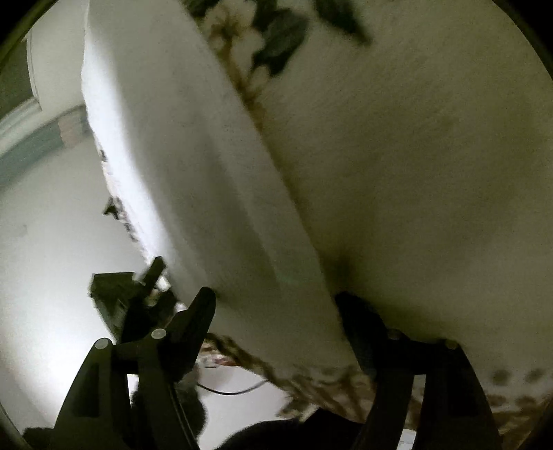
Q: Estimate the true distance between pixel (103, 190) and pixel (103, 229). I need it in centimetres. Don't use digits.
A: thirty-eight centimetres
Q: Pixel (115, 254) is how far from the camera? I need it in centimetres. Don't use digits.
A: one hundred fifty-four centimetres
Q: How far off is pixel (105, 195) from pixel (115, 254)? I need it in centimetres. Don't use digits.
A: fifty-seven centimetres
